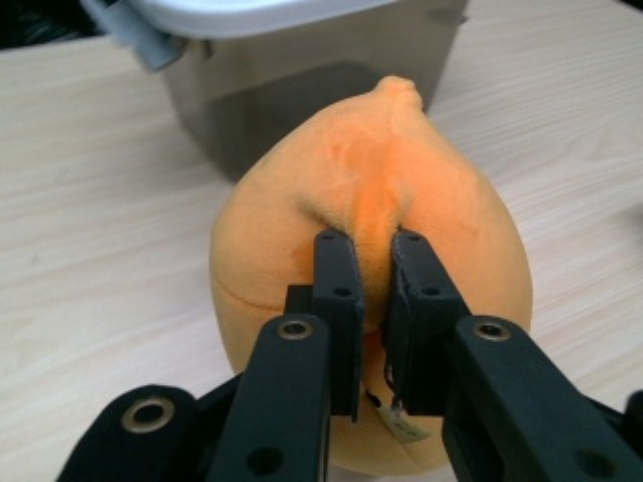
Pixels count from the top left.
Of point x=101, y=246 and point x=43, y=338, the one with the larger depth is point x=101, y=246.
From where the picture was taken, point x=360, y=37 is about 27.1 cm away.
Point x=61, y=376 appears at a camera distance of 22.3 cm.
